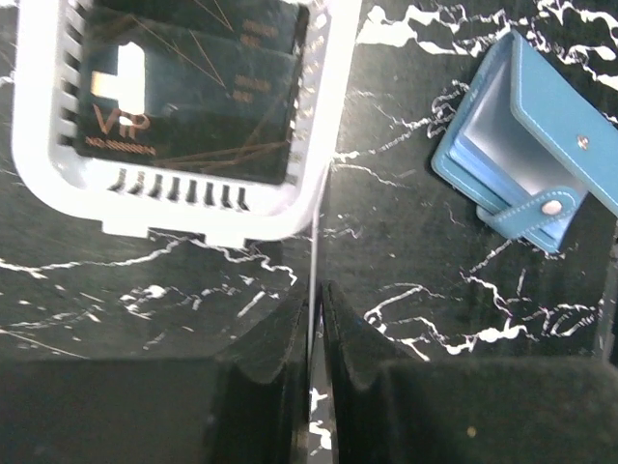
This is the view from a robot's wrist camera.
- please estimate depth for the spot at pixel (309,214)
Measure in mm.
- Close to 168 millimetres.
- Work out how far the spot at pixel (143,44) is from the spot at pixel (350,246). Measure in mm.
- My estimate is 130 millimetres.
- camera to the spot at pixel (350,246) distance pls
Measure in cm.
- The spot at pixel (350,246) sits about 21.8 centimetres away.
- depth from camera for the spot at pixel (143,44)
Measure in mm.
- Somewhere near 167 millimetres.
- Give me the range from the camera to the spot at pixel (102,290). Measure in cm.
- I'd say 18.9 centimetres.
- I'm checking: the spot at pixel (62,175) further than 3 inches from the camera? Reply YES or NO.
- YES.
